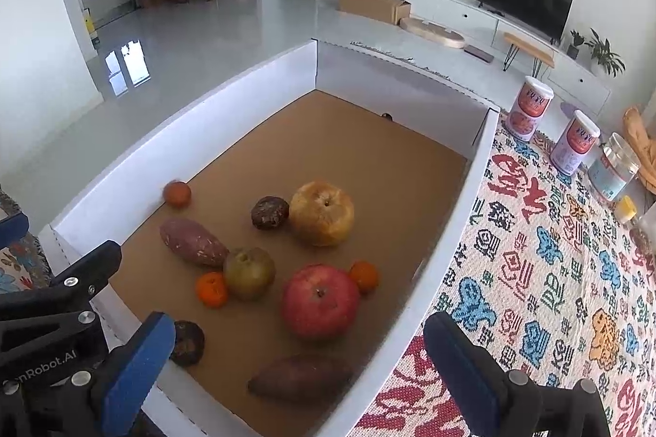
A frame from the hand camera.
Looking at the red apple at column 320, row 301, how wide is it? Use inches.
2.3

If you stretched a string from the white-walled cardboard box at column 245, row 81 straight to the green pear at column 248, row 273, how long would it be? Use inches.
9.4

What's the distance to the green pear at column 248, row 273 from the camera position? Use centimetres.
24.9

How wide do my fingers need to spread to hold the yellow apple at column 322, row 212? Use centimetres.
6.2

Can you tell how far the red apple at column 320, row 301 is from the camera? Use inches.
8.5

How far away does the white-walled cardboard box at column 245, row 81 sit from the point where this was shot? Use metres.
0.334

